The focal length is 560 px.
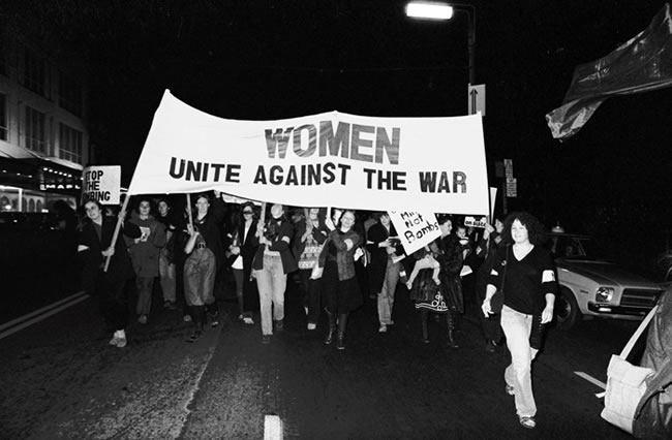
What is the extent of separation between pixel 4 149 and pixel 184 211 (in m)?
23.8

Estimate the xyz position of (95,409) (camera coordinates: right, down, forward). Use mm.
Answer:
(-2042, 1612, 4773)

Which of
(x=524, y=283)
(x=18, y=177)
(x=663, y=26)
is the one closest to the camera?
(x=663, y=26)

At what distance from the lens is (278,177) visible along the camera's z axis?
5922 mm

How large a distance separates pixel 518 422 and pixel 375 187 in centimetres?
257

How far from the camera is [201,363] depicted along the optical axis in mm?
6309

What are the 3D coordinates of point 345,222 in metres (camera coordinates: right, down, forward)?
(0.13, 0.03, 7.51)

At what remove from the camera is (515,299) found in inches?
191

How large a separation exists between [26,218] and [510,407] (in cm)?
2154

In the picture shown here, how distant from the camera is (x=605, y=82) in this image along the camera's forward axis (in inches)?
178

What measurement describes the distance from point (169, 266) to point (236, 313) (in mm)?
1481

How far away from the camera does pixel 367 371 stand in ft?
20.2

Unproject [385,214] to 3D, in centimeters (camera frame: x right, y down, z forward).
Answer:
(85, -10, 973)

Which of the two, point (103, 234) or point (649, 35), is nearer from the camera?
point (649, 35)

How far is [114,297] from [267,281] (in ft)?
6.32

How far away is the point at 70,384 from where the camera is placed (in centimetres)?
546

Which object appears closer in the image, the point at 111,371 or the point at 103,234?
the point at 111,371

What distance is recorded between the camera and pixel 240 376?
5.86m

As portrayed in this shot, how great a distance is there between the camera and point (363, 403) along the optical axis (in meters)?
5.09

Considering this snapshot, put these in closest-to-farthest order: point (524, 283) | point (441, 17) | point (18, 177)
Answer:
point (524, 283) < point (441, 17) < point (18, 177)

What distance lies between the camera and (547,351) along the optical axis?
735 centimetres

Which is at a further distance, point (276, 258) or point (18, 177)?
point (18, 177)

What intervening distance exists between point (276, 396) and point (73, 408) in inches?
68.7
